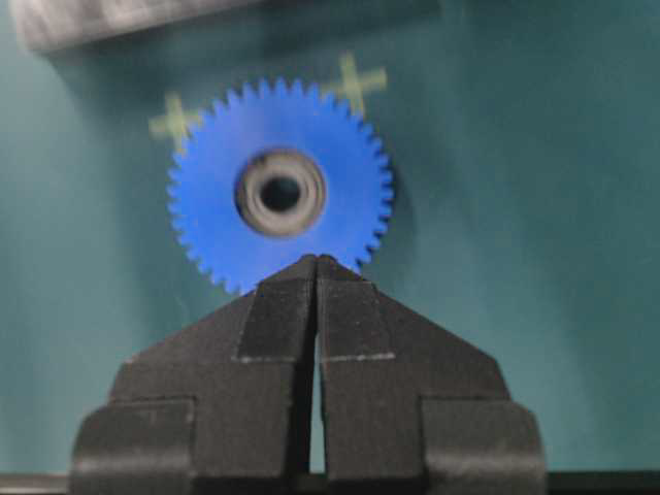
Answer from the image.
**Quick one: depth of the surface at (545, 338), in cm? Number only.**
26.0

**what depth is the surface at (193, 166) at
Answer in cm. Number only.**
25.0

**Is the surface at (480, 44) more than 10 centimetres from where the picture was taken? Answer yes or no.**
yes

**From where this photo was taken, how far away is the surface at (30, 48), in cm? Number only.**
25.4

**Depth estimate for the surface at (190, 27), please. Answer in cm. Number only.**
26.7

**Distance, the surface at (30, 48) to the surface at (190, 27), in cm? Number only.**
6.1

**10 centimetres: is the surface at (175, 200) farther than that from the camera? Answer yes or no.**
yes

**I want to know how far the surface at (200, 179) is from the camera. Answer in cm. Number only.**
25.0

